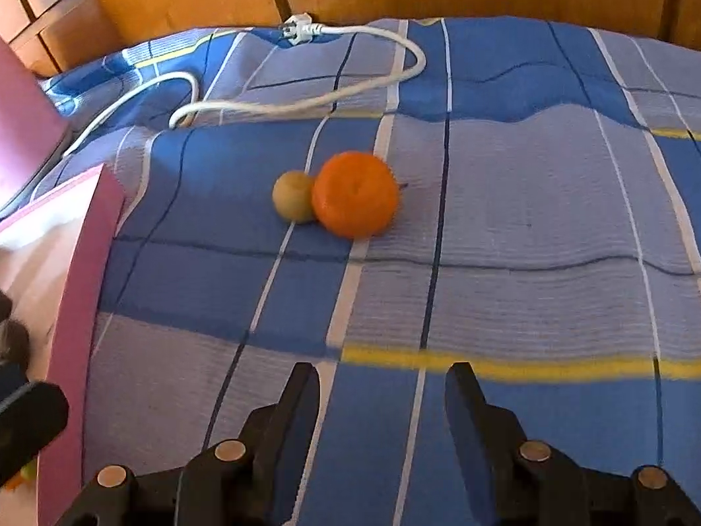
Estimate the camera's range to the small yellow fruit located at (292, 193). Give it in inches. Number only. Answer: 7.7
Estimate how far from the lens the orange located at (355, 189) is. Give it in inches. Number only. Answer: 6.9
please estimate depth for the blue checked cloth
Give it in inches. Number only. Answer: 6.1
What's the distance between the orange located at (355, 189) and the small yellow fruit located at (292, 193), in inches? Number only. Answer: 1.5
Does a 0.64 in opening suffice to grasp the orange located at (355, 189) across its width? True or false? Answer: false
